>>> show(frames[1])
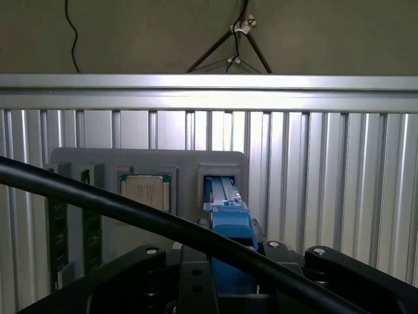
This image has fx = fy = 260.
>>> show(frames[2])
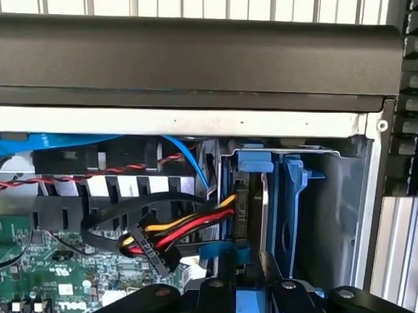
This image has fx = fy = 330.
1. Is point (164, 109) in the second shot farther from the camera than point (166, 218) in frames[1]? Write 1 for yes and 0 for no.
1
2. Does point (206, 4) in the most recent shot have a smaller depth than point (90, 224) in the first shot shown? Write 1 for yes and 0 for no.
0
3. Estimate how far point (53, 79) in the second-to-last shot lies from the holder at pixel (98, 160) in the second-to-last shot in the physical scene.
Approximately 9.9 centimetres
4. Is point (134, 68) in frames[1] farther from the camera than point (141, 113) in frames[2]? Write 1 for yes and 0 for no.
1
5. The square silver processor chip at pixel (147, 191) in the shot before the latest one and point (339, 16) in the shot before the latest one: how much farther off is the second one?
Approximately 81.8 centimetres
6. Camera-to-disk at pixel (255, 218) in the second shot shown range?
Approximately 16.9 centimetres
